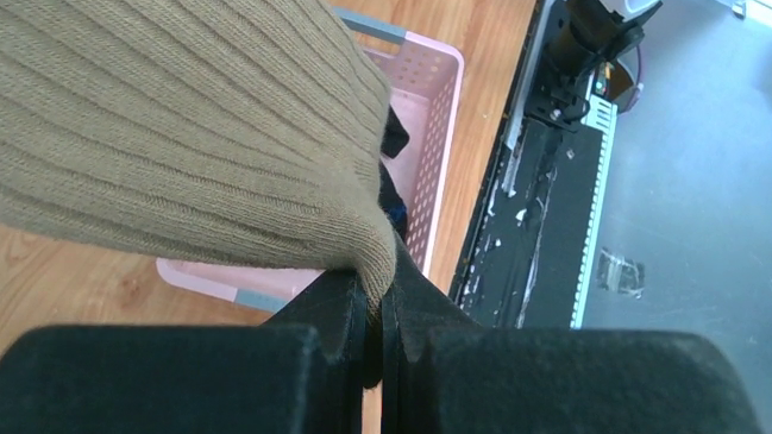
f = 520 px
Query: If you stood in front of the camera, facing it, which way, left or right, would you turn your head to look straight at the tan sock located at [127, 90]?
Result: Right.
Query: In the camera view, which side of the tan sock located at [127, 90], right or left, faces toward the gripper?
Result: Right.
